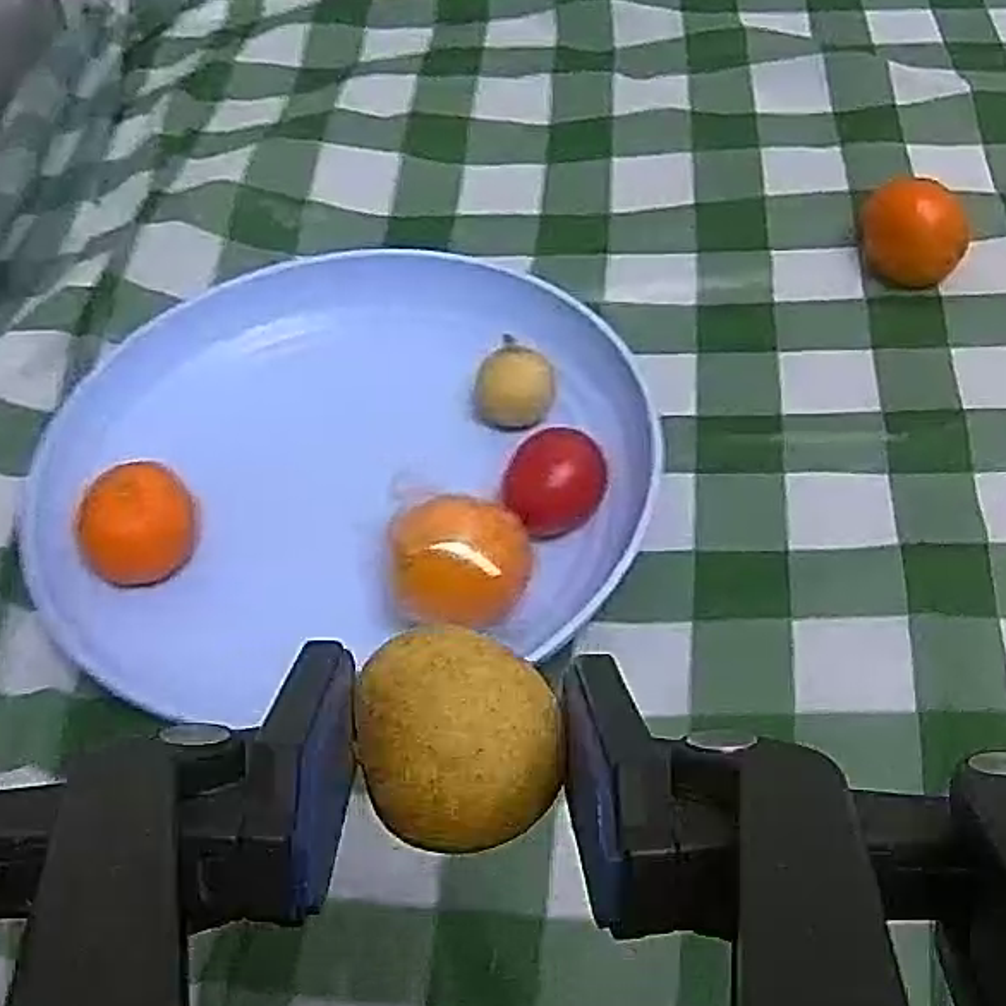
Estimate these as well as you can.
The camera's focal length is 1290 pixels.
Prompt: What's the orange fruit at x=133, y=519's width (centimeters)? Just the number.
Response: 3.8

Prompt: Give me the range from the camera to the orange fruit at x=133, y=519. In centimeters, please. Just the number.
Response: 37.2

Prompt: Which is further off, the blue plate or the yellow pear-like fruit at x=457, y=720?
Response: blue plate

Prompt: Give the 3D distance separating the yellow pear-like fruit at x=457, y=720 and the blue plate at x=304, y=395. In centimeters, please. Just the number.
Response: 31.1

